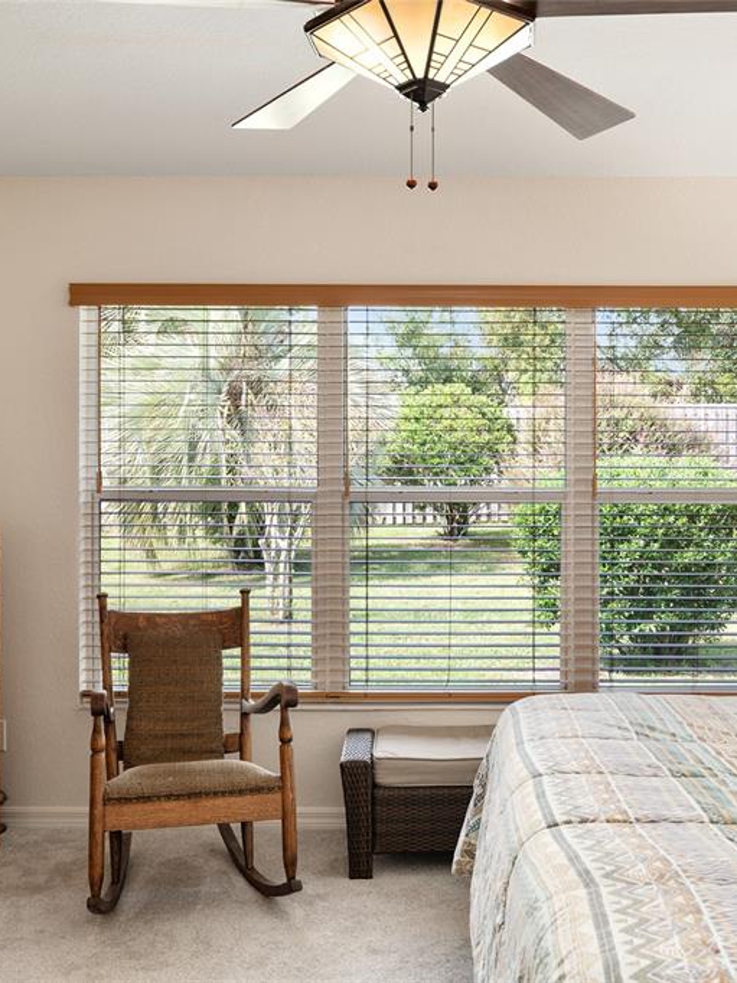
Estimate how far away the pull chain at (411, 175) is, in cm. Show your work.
Opposite edges: (411, 104), (411, 190)
True size ≈ 15.5 cm
Size in the image = 190 - 104 = 86 px
Focal length ≈ 1150 px
Distance from the camera = focal length · true size / size in the image = 1150 · 15.5 / 86 = 207.3 cm
